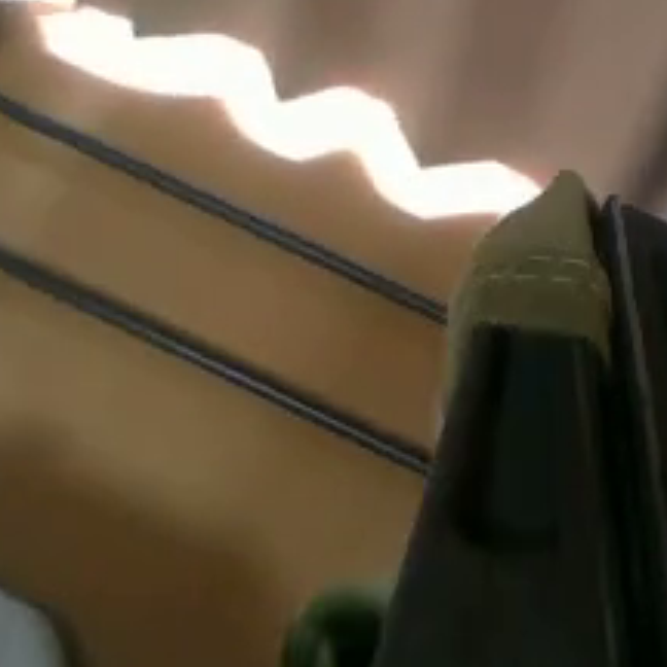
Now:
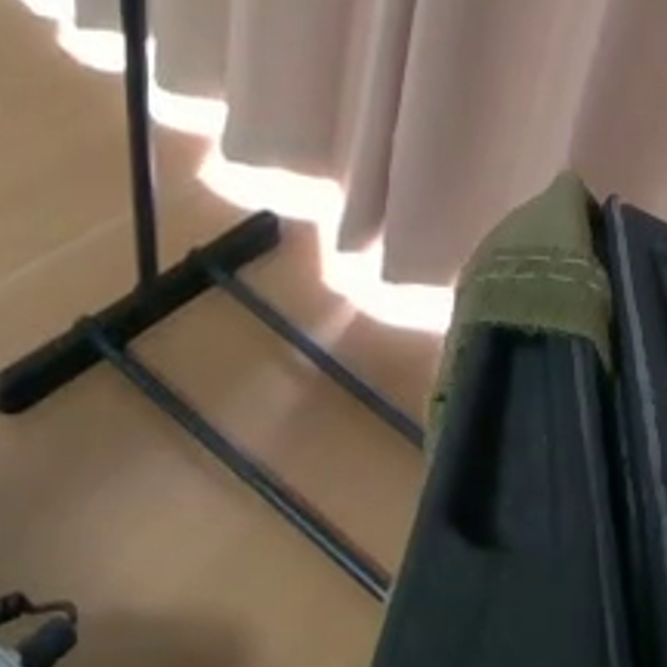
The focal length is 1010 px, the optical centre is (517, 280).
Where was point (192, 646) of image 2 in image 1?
[7, 457]
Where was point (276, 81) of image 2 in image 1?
out of view
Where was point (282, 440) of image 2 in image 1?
[55, 232]
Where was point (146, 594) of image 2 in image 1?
out of view
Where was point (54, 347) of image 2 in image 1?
out of view
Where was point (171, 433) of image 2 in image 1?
out of view
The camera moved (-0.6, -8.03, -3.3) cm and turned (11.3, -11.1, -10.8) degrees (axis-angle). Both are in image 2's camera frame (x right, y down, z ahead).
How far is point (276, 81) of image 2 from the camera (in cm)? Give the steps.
Match in image 1: out of view, so can't triangulate
Depth by eye ≈ 111.1 cm
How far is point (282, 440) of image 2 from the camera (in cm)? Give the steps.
Match in image 1: (55, 232)
Lens distortion: small
With the camera's turn undone = (55, 232) rotated by (-11.3, 11.1, 10.8) degrees = (271, 365)
Shift in y = 365 - 440 = -75 px
Pixels from centre = 365 - 280 = 85 px
Depth = (focal length × move down - pixels from centre × move ahead) / shift = (1010 × (-8.03) - 85 × (-3.3)) / (-75) = (-8110.3 - (-280.5)) / (-75) = -7829.8 / (-75) = 104.4 cm
